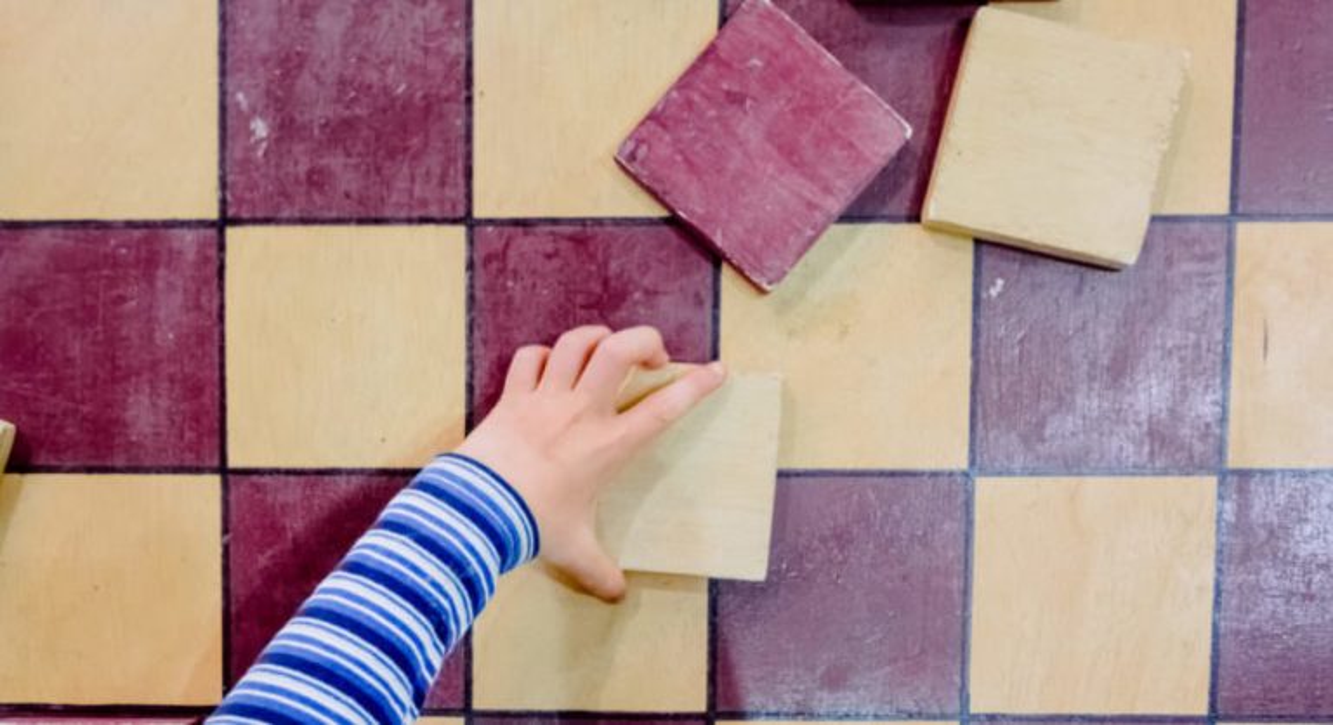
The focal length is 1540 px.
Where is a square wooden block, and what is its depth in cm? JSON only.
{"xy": [1054, 139], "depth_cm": 68.3}
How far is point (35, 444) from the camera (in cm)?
71.8
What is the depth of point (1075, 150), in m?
0.683
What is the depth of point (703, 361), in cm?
70.6
